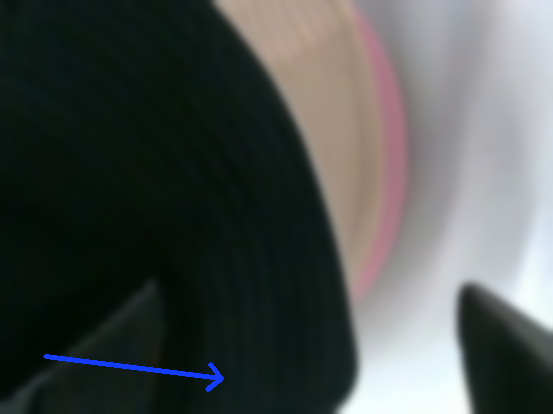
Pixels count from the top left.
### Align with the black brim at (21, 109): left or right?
Left

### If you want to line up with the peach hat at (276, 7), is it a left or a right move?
Left

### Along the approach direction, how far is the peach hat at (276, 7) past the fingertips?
Approximately 11.8 centimetres

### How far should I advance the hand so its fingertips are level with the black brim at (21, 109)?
Approximately 3.3 centimetres

